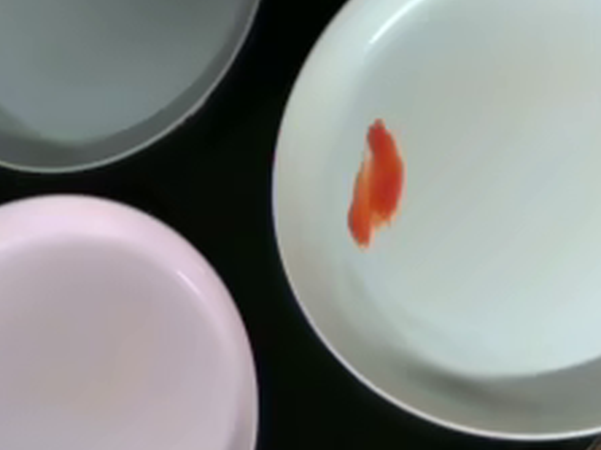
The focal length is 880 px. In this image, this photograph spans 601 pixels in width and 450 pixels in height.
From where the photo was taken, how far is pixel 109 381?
0.369m

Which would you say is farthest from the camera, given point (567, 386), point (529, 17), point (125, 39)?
point (125, 39)

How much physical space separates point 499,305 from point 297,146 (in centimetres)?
9.8

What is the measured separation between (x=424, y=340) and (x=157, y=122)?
145 mm

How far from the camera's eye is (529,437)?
0.950ft

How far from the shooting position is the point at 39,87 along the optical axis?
40.0 centimetres

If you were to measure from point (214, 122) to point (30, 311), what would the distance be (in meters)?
0.118

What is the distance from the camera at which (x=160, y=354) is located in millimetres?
365

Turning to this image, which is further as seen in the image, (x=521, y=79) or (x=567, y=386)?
(x=521, y=79)

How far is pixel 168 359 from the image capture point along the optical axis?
36.3 centimetres

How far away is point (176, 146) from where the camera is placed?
0.385m

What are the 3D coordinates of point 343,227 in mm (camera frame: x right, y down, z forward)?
(16, 1, 344)

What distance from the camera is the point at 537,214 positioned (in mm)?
328

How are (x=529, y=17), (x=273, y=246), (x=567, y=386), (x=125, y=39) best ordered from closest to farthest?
(x=567, y=386)
(x=529, y=17)
(x=273, y=246)
(x=125, y=39)

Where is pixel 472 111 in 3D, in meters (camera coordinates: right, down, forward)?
(0.065, -0.043, 0.341)

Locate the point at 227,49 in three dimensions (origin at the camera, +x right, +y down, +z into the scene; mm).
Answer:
(-31, -73, 367)

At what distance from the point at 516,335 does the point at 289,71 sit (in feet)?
0.473

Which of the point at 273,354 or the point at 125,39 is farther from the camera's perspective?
the point at 125,39

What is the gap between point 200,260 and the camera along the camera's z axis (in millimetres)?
351

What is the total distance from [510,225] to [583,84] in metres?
0.057

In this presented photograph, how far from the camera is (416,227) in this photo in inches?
13.35

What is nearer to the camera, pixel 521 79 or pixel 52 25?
pixel 521 79

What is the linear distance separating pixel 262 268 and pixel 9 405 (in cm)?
13.1
